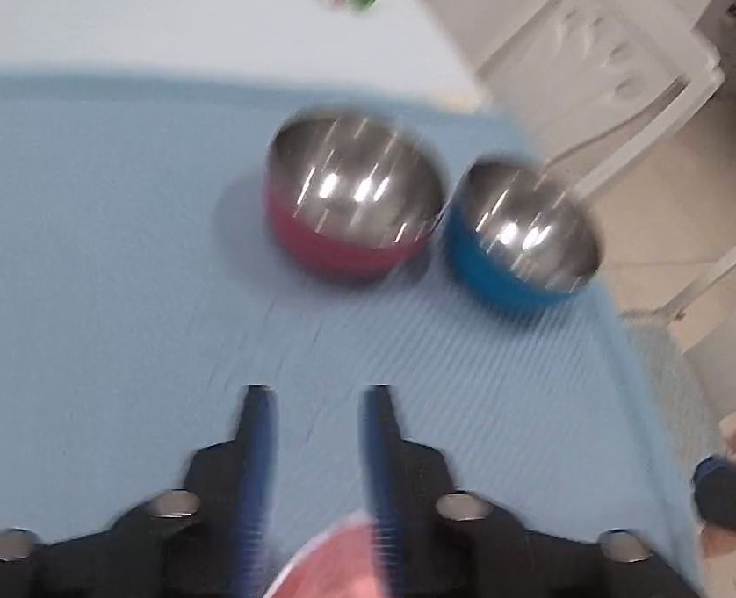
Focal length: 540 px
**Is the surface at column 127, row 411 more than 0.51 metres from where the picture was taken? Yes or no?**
no

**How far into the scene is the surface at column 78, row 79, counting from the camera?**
0.375 metres

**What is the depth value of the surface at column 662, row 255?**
1.941 metres

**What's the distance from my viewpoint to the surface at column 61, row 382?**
0.256 metres

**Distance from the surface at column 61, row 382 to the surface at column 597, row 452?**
0.345 metres

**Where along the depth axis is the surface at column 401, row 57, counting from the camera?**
0.566 metres

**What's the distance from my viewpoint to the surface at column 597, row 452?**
0.347 metres

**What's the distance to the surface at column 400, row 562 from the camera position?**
0.070 metres

